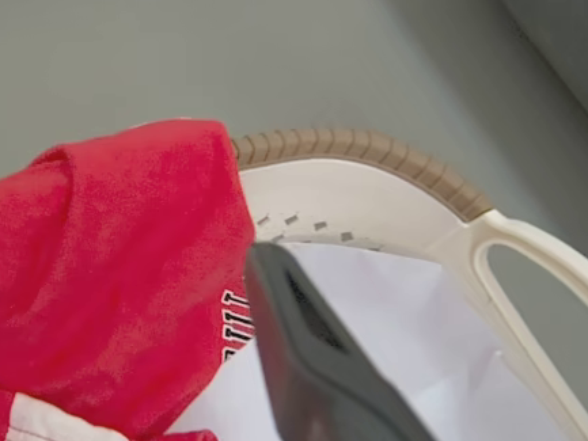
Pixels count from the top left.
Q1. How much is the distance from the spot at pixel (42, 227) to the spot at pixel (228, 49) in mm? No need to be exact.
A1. 307

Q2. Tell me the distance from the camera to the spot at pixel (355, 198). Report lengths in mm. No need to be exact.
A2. 286

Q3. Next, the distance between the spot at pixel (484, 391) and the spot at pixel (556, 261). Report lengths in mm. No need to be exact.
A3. 68

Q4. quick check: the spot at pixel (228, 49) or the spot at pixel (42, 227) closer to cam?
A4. spot at pixel (42, 227)

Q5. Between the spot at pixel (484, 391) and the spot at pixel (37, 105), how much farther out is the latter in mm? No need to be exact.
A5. 93

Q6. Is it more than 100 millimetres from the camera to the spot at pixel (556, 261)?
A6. Yes

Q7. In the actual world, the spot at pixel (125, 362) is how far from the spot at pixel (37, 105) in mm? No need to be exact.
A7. 232

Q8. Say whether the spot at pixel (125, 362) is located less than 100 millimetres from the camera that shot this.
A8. No

